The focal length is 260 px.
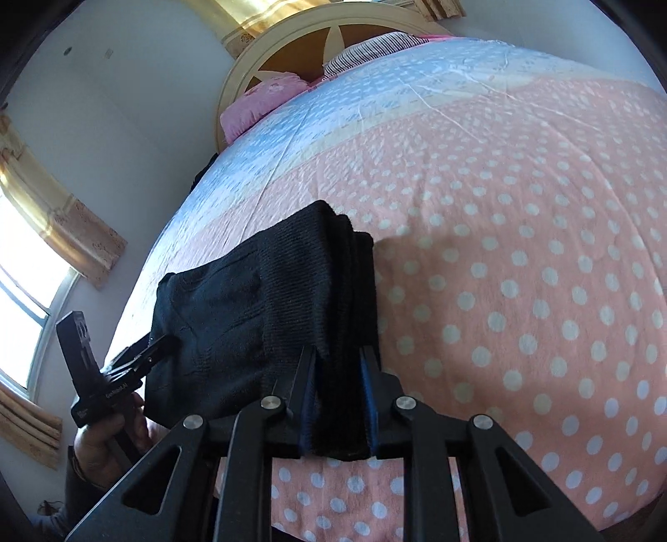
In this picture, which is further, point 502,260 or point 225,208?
point 225,208

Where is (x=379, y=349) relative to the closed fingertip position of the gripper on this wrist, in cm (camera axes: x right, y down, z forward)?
(2.2, -0.2, 0.5)

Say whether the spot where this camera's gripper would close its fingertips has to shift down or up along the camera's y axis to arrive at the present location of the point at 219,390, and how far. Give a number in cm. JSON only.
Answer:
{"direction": "down", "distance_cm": 3.7}

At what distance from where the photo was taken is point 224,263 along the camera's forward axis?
0.195 m

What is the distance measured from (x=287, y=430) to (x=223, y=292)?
138mm

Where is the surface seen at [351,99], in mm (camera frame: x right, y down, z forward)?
(36, -474, 521)

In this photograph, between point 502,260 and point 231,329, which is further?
point 231,329

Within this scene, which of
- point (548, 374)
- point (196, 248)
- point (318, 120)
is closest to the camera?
point (548, 374)

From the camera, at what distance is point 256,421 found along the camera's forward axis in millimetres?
66

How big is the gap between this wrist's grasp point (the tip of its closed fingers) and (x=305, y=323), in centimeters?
2.5

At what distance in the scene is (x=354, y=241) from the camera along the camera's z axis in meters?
0.150

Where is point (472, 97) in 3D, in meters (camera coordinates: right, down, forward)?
(0.196, -0.274, 0.257)

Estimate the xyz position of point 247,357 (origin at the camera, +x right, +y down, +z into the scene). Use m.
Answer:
(-0.056, 0.045, 0.150)

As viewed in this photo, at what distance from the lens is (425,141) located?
23.8cm

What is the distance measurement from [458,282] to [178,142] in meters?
2.368

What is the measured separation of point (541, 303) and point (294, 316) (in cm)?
12.9

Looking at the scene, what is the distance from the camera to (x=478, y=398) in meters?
0.094

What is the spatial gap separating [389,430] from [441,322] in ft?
0.232

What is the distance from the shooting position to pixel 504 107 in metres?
0.206

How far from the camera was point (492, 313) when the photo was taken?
10.8cm

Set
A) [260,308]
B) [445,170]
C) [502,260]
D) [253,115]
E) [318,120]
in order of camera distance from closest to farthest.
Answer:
[502,260], [260,308], [445,170], [318,120], [253,115]

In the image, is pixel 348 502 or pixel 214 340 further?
pixel 214 340

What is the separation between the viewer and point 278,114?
0.937 m

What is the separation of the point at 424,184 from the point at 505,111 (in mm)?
178

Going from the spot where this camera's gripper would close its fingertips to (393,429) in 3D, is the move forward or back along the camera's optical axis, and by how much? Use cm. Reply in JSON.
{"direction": "back", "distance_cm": 6.2}

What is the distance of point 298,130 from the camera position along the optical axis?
556 millimetres

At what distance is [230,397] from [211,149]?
219.1 cm
